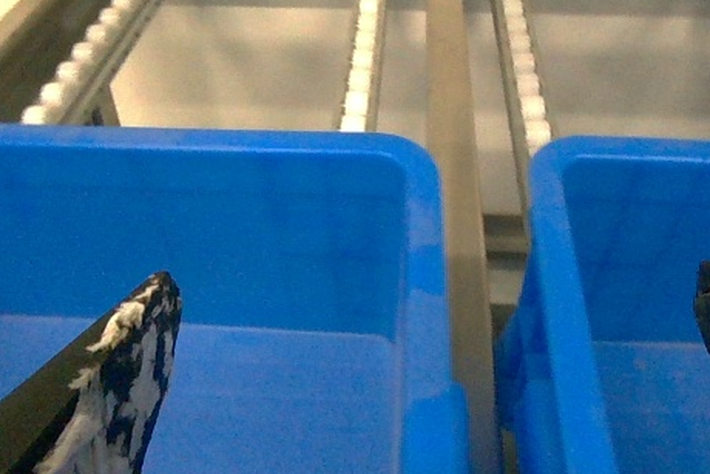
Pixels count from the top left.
What's the left-right, up-down, front-back correction to get the jaws on the blue box at (315, 394)? Tell me briefly.
Answer:
5.1 cm left, 23.7 cm down and 16.8 cm forward.
